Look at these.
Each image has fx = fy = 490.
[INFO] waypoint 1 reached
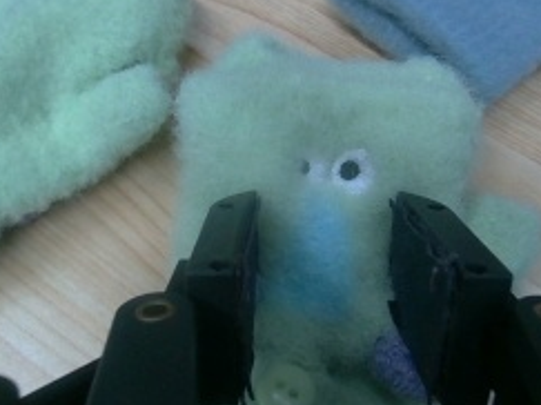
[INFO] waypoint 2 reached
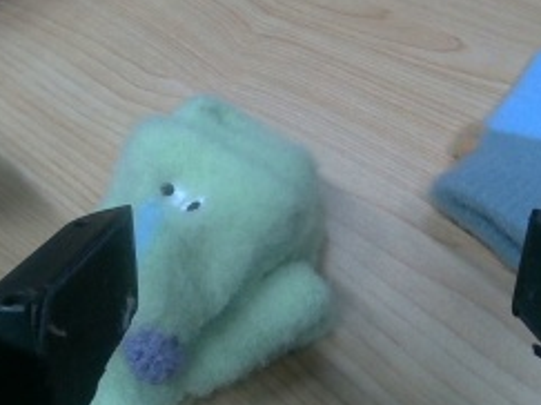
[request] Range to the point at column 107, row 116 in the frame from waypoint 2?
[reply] 23.2 cm.
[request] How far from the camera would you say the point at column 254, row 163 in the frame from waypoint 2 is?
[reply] 14.4 cm.
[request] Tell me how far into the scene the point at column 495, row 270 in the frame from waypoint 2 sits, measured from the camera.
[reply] 16.9 cm.
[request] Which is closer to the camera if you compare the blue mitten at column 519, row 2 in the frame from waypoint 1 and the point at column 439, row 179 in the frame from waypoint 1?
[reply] The point at column 439, row 179 in the frame from waypoint 1.
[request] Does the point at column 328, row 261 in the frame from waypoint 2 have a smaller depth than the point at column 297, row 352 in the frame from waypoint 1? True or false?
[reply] False.
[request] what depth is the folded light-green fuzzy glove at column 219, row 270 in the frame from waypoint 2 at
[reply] 13.7 cm.
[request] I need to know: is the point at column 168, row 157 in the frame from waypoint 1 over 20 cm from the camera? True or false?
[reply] False.
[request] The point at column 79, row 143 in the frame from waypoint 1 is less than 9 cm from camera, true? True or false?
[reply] False.
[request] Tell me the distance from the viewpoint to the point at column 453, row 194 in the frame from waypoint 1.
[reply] 9.5 cm.
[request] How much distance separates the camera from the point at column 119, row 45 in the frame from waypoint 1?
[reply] 12.0 cm.
